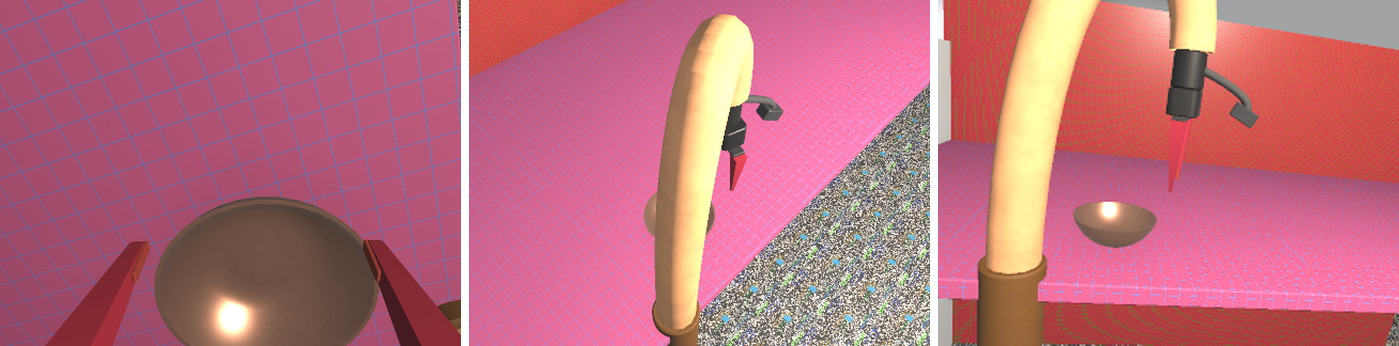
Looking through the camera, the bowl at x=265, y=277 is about 12 inches away.
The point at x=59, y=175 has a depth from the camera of 11 inches.
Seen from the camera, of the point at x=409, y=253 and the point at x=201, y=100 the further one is the point at x=409, y=253.
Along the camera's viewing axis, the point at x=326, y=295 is 11 inches out.
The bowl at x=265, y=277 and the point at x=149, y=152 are 5 inches apart.
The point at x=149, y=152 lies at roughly 10 inches from the camera.
